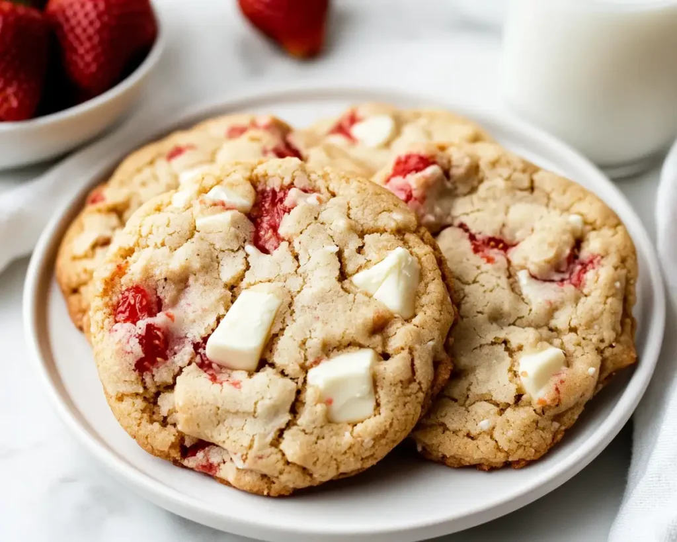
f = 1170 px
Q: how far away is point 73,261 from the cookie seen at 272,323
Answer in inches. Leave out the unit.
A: 2.8
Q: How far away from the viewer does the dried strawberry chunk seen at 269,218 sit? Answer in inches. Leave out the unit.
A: 11.3
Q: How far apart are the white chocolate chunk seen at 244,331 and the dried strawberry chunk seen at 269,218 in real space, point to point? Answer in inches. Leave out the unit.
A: 1.3
